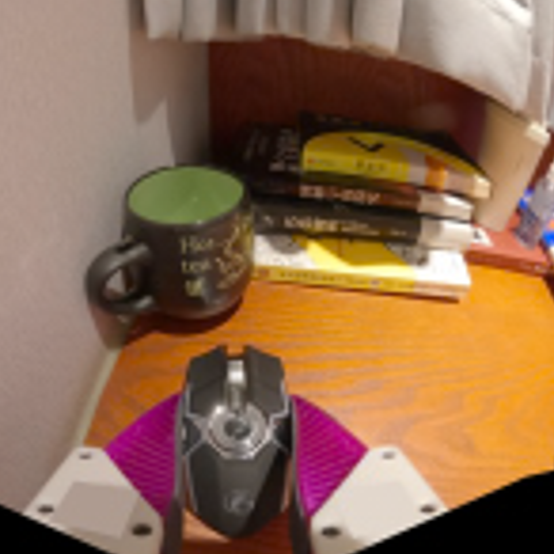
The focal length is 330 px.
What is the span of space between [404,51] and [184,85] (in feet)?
0.737

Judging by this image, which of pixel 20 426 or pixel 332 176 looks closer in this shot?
pixel 20 426

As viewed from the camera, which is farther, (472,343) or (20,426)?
(472,343)

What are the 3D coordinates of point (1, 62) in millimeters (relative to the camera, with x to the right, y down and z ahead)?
(-103, -85, 72)

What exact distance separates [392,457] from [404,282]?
0.206 m

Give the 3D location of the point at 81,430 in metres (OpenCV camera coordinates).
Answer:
(-0.124, 0.103, 0.172)

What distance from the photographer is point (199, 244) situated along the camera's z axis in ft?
0.610

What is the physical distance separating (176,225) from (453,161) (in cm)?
30.0

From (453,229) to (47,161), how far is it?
324 mm

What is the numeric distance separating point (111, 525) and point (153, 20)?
259 millimetres

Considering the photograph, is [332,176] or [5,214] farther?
[332,176]

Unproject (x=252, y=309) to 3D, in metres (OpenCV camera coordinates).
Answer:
(-0.019, 0.026, 0.266)

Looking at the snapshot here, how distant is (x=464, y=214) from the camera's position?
0.285 meters

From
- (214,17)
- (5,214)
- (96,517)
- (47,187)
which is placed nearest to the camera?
(96,517)

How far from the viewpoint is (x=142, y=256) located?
0.603ft

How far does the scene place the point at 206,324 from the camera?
251 millimetres

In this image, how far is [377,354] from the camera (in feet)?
0.801

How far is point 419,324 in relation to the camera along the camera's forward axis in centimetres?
26.9

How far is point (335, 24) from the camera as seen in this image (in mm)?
158

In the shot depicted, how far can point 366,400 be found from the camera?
216 millimetres

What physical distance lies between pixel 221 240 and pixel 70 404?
139 millimetres

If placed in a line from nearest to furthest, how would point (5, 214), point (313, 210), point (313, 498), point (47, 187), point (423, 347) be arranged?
point (313, 498), point (5, 214), point (47, 187), point (423, 347), point (313, 210)

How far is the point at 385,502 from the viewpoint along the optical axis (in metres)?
0.072
